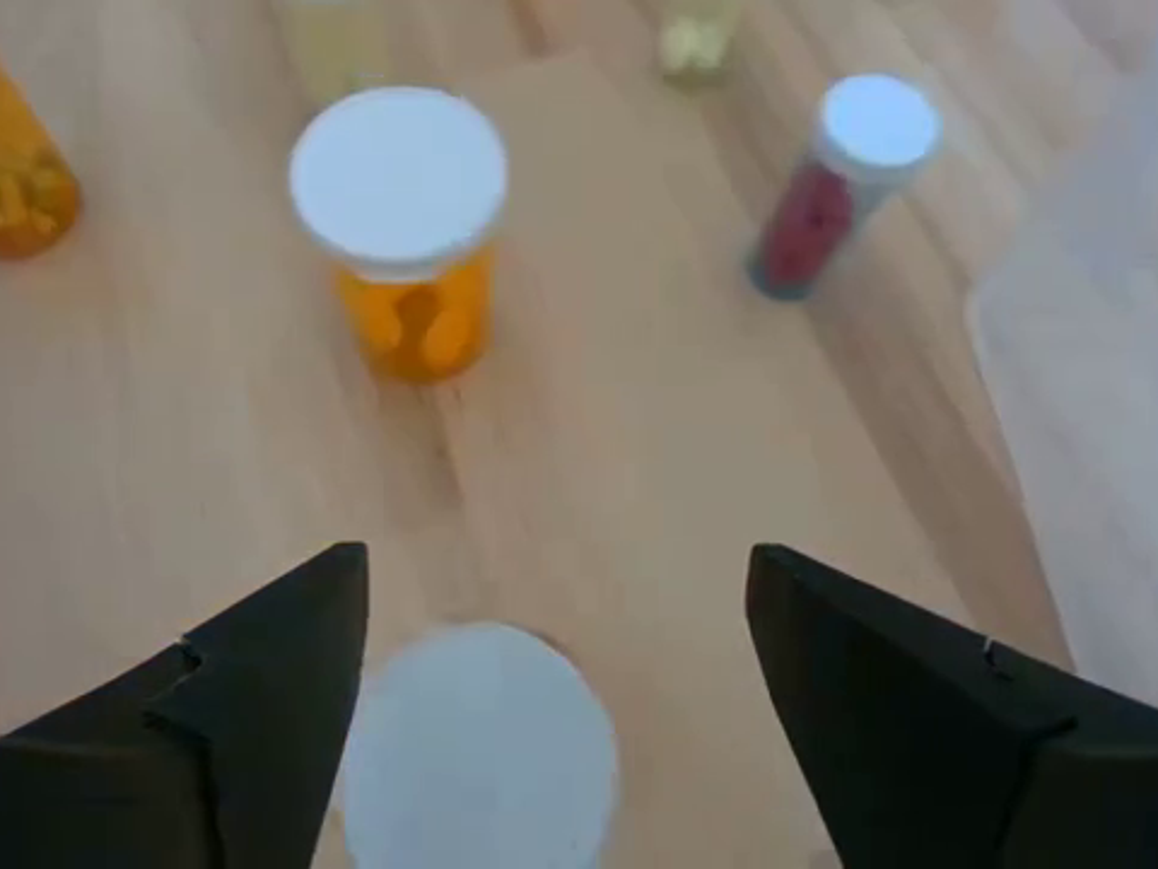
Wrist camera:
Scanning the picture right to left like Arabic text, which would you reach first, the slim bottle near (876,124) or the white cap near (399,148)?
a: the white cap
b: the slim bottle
b: the slim bottle
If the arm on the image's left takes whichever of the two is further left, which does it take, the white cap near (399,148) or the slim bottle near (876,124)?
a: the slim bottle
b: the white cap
b: the white cap
